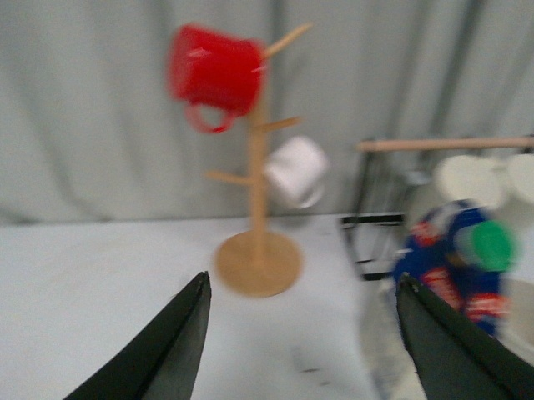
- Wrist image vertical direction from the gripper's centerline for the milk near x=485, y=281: Down.
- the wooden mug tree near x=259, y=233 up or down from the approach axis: Down.
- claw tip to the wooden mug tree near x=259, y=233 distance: 340 mm.
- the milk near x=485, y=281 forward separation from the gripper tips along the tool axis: 89 mm.
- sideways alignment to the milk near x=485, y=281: 138 mm right.
